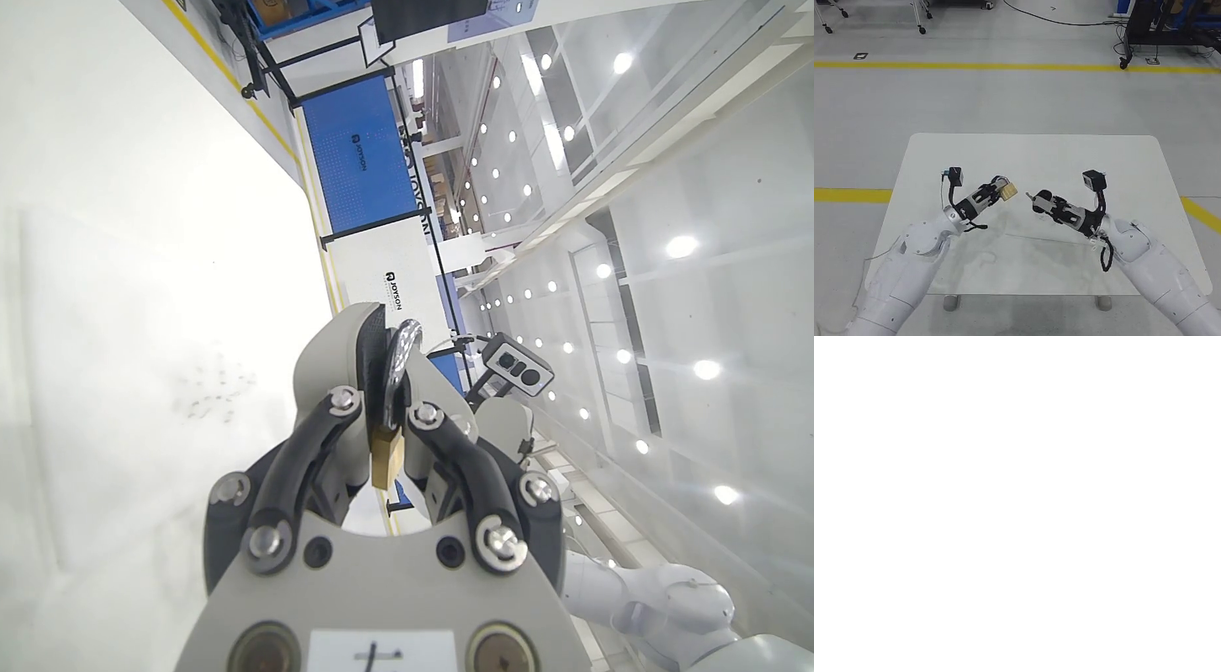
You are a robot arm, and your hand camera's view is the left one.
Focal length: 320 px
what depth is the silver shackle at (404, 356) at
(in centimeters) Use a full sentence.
The camera is separated from the silver shackle at (404, 356) by 11.6 centimeters.
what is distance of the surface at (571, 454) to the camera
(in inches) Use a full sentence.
The surface at (571, 454) lies at roughly 261.3 inches from the camera.
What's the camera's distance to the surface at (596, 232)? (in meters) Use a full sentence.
Measured from the camera, the surface at (596, 232) is 5.141 meters away.
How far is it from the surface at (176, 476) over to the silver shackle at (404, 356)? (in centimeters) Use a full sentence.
Taking depth into account, the surface at (176, 476) and the silver shackle at (404, 356) are 22.3 centimeters apart.
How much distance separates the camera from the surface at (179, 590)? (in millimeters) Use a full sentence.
In this image, the depth of the surface at (179, 590) is roughly 202 millimeters.
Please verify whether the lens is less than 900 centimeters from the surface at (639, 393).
yes
